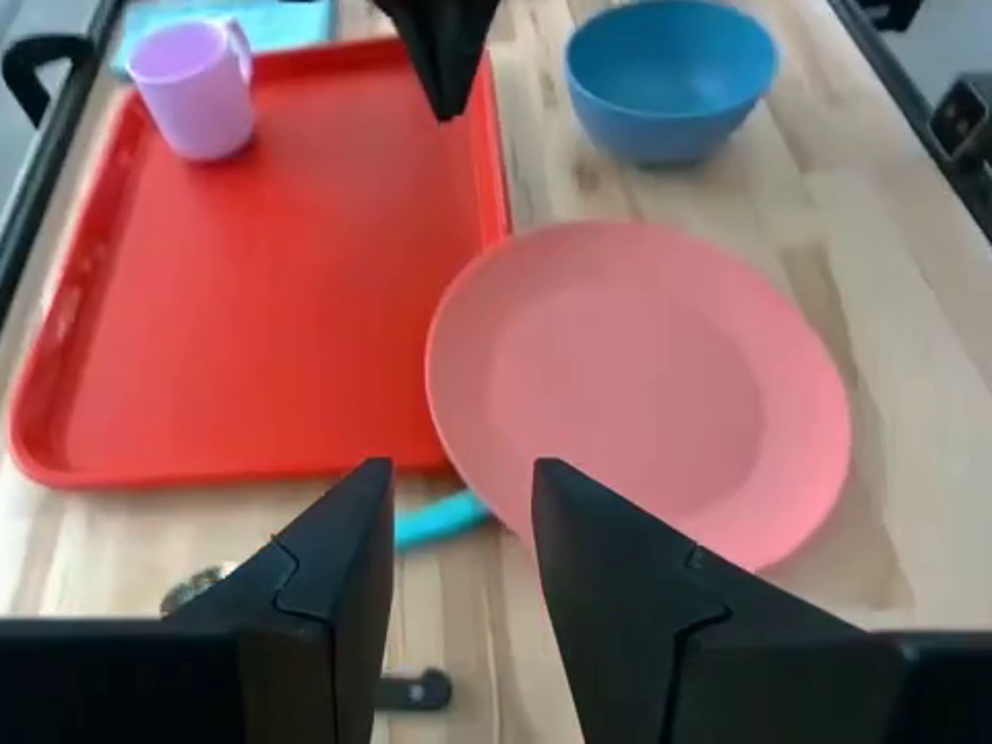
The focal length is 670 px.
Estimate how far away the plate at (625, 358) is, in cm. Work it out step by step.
True size ≈ 25.2 cm
Opposite edges: (427, 366), (848, 413)
Size in pixels = √((848 − 427)² + (413 − 366)²) = 424 px
Distance from the camera = focal length × true size / size in pixels = 670 × 25.2 / 424 = 39.8 cm
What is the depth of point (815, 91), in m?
0.55
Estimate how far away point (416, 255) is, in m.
0.51
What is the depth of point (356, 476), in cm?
9.7
